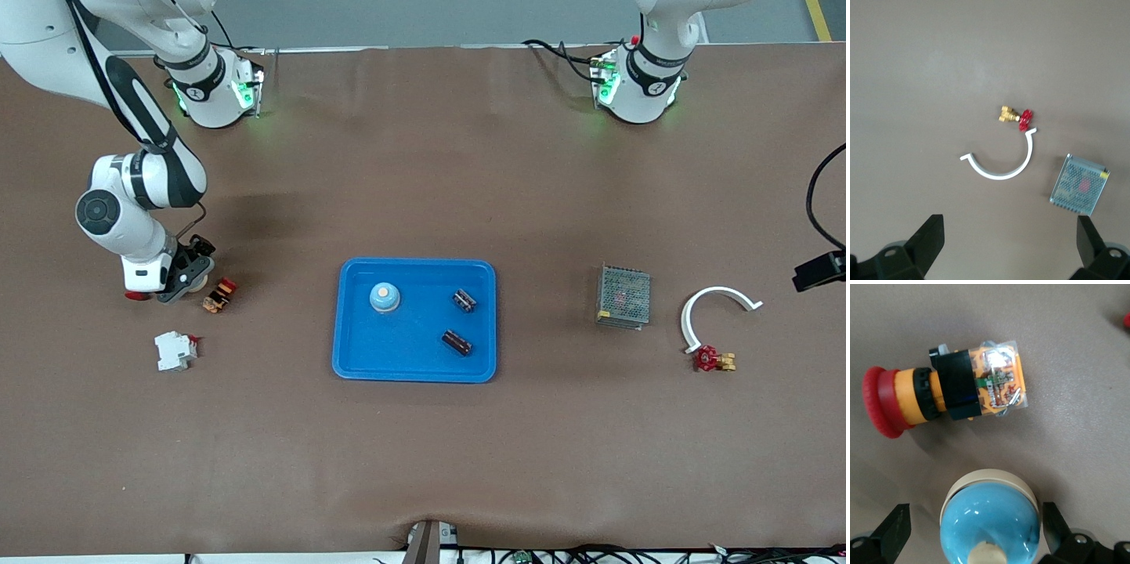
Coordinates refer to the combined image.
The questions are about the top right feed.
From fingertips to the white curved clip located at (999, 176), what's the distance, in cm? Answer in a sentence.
The distance from the fingertips to the white curved clip located at (999, 176) is 39.6 cm.
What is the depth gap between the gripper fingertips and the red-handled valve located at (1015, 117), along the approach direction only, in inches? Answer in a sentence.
The axial distance from the jaws to the red-handled valve located at (1015, 117) is 14.4 in.
